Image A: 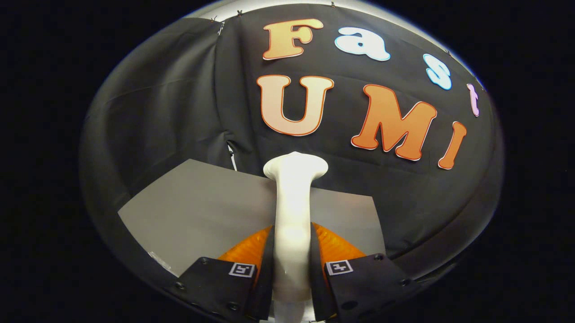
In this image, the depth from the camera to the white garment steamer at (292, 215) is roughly 128 millimeters.
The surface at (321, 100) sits 541 millimeters from the camera.
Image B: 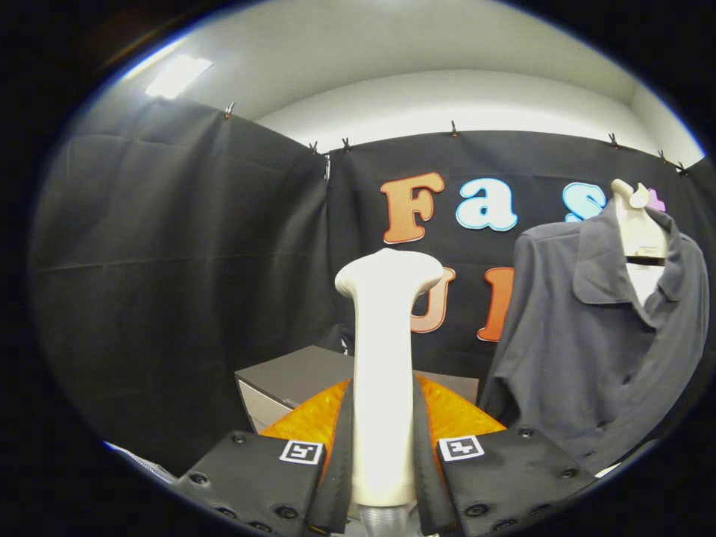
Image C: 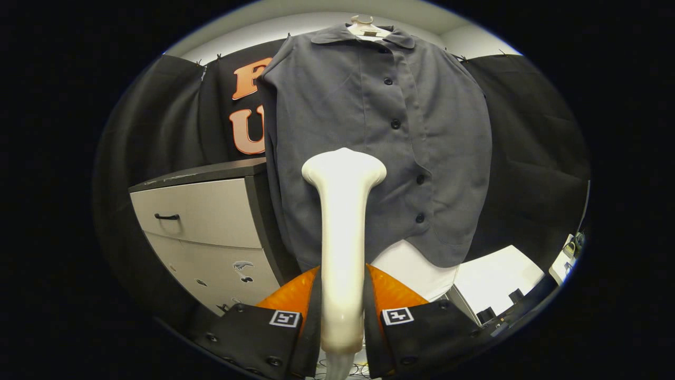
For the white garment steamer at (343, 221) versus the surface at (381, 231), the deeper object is the surface at (381, 231).
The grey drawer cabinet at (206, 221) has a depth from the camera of 253 millimeters.
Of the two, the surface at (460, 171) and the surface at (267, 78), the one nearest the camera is the surface at (267, 78).
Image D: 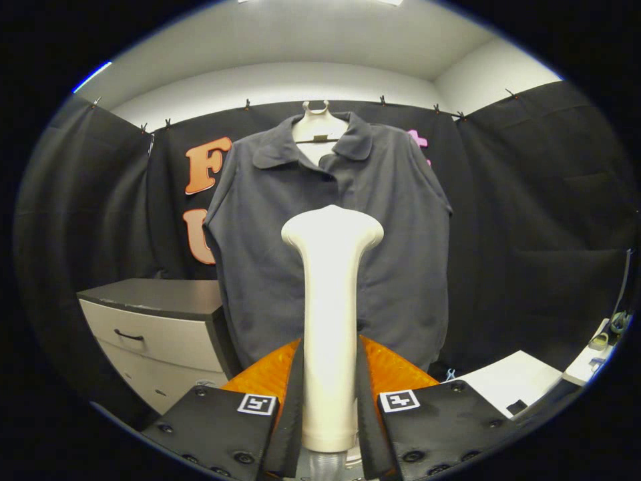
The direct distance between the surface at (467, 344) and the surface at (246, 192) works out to 1401 millimeters.
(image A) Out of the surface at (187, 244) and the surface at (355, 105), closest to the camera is the surface at (187, 244).
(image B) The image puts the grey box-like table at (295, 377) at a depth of 534 millimeters.
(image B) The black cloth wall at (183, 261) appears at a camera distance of 597 millimeters.
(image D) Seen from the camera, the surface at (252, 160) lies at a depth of 381 millimeters.
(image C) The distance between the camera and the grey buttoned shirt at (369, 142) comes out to 244 millimeters.
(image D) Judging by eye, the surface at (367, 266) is 361 millimeters from the camera.
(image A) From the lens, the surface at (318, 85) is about 505 millimeters away.
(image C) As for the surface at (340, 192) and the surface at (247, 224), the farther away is the surface at (247, 224).
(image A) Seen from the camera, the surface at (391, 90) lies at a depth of 411 millimeters.
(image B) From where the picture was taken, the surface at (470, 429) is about 65 millimeters away.
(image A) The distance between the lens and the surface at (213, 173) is 300 millimeters.
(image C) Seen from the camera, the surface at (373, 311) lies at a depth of 71 millimeters.
